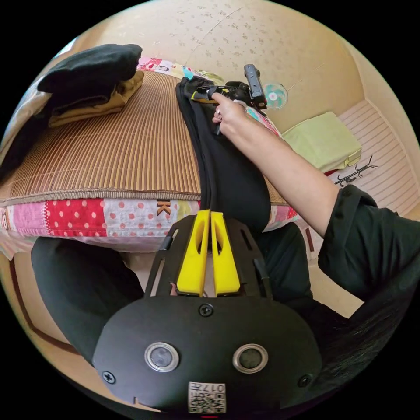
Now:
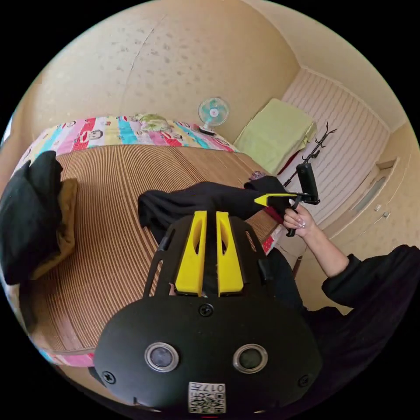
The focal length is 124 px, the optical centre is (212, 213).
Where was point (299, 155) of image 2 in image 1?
[335, 174]
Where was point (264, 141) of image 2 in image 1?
[308, 145]
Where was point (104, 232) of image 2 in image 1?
[150, 113]
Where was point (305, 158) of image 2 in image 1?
[340, 178]
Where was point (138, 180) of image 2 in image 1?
hidden
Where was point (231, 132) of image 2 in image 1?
[281, 123]
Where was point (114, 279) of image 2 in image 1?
[139, 140]
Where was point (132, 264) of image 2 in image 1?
[166, 139]
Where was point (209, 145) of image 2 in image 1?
[259, 119]
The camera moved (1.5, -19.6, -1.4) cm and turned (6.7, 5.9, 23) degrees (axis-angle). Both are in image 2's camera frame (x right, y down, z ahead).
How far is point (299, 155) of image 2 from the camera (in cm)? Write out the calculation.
Same point in image 1: (335, 174)
Lens distortion: too large to triangulate
Estimated depth ≈ 157.8 cm
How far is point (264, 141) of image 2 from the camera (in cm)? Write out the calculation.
Same point in image 1: (308, 145)
Lens distortion: too large to triangulate
Estimated depth ≈ 157.2 cm
